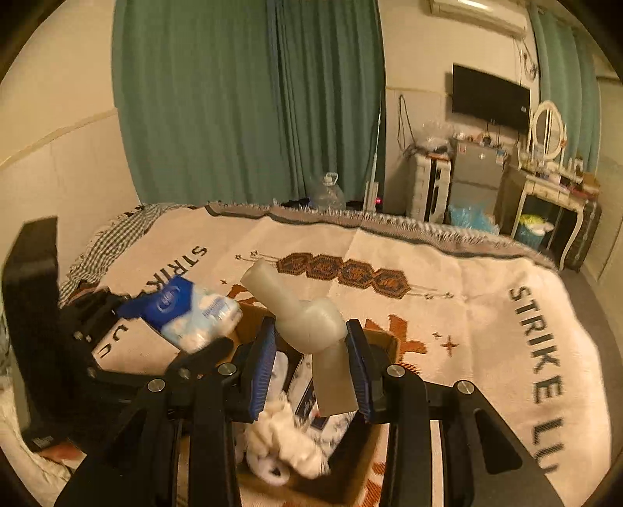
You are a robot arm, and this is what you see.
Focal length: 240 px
What distance separates the cream blanket near (487, 296) from the camera? Use centimeters. Answer in JSON. Answer: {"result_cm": 33.9}
Check: the spot at (388, 109) nearer than 100 cm to camera? Answer in JSON. Answer: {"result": false}
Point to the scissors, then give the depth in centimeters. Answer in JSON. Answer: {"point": null, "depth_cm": null}
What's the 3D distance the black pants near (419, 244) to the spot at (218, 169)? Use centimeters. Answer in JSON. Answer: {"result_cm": null}
